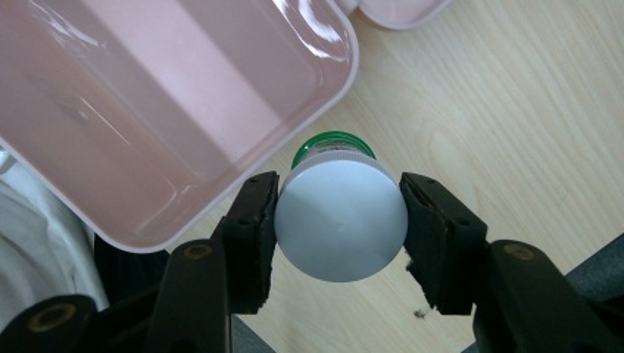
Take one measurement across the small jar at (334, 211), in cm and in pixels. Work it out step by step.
Actual span: about 3.6 cm
Endpoints: (283, 251), (387, 172)
Apparent span = sqrt((387 - 283)^2 + (251 - 172)^2) = 131 px
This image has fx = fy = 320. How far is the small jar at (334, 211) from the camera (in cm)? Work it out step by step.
Depth = focal length * actual span / apparent span = 320 * 3.6 / 131 = 8.8 cm
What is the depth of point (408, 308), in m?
0.323
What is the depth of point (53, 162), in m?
0.174
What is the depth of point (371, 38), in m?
0.267
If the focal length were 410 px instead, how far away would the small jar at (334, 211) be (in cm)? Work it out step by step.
Depth = focal length * actual span / apparent span = 410 * 3.6 / 131 = 11.3 cm
